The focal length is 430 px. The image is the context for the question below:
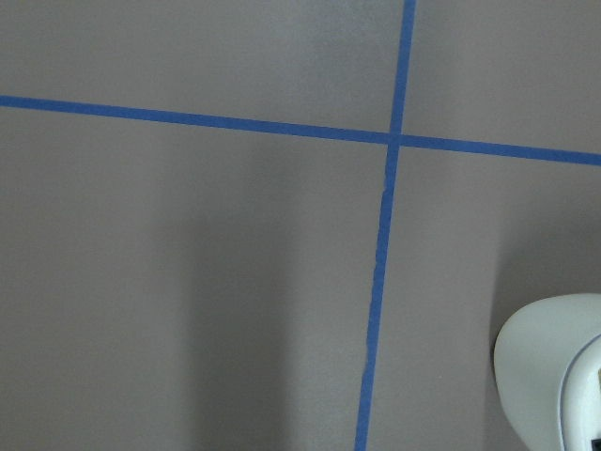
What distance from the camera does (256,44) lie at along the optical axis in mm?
391

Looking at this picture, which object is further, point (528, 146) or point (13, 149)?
point (13, 149)

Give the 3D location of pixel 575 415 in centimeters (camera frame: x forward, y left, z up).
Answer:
(24.3, -15.4, -10.8)

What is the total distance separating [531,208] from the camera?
0.375 m

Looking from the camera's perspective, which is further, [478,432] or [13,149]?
[13,149]

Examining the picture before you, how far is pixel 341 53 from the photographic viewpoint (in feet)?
1.266

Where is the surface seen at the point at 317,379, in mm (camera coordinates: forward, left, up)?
(382, -14, -136)

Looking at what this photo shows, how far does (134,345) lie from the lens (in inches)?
15.42

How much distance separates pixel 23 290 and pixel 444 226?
1.267 feet

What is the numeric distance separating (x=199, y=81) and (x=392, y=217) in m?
0.212

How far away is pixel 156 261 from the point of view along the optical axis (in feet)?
1.286

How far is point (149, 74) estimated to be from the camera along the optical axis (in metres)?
0.396

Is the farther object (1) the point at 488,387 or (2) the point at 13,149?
(2) the point at 13,149

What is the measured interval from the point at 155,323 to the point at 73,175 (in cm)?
15.5

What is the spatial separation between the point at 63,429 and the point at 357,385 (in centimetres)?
27.0

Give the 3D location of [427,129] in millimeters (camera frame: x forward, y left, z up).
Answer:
(381, -110, 83)

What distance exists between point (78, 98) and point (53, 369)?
0.250m

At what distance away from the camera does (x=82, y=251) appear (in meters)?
0.396

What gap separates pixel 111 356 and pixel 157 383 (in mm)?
49

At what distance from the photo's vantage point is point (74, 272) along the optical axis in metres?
0.396

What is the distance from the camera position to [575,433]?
24.2 centimetres
